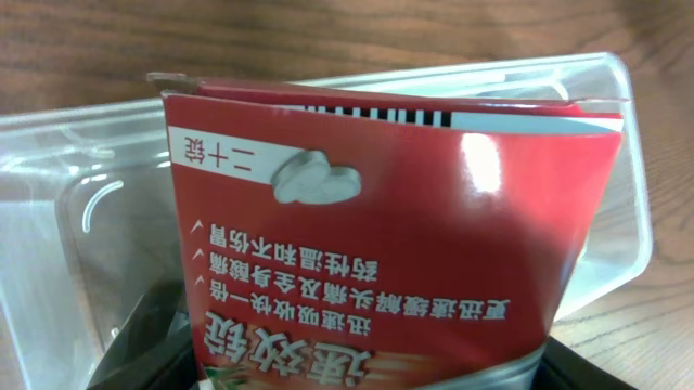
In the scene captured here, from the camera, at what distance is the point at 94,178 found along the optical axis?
18.7 cm

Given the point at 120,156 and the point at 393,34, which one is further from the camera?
the point at 393,34

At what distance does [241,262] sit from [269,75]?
0.185 metres

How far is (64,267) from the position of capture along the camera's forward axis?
182 millimetres

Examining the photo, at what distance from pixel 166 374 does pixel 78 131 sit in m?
0.177

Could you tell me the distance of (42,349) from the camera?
0.179 metres

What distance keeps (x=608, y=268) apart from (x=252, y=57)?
0.257 m

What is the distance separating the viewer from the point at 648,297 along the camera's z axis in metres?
0.375

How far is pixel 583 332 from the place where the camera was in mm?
336

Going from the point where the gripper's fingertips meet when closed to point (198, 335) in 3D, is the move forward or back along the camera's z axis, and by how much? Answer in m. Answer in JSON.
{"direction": "back", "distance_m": 0.029}

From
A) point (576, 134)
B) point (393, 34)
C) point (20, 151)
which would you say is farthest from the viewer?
point (393, 34)

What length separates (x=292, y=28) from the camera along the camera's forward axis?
0.740 ft

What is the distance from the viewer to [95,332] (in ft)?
0.616

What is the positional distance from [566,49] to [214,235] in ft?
1.220

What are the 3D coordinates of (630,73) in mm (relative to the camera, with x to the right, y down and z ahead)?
(288, -126, 357)

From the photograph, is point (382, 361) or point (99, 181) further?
point (99, 181)

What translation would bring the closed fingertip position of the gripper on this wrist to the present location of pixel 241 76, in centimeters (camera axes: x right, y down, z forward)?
(-6.5, -10.7, 11.9)

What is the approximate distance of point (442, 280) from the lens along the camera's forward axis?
0.056m

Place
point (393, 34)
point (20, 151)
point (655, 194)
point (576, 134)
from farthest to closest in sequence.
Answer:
point (655, 194), point (393, 34), point (20, 151), point (576, 134)

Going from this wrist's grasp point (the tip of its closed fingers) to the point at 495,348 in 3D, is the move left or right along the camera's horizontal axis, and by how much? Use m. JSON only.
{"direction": "right", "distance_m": 0.026}

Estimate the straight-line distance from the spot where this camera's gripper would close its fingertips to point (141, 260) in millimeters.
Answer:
153

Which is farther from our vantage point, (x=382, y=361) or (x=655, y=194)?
(x=655, y=194)

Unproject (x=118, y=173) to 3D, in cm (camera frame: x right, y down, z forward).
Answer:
(-12.6, -1.2, 19.1)

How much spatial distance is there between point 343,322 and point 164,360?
0.034m

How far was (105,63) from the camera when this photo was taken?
0.615 feet

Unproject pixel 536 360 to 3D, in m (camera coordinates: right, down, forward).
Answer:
(0.034, 0.030, 0.063)

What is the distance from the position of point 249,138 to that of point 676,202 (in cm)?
50.9
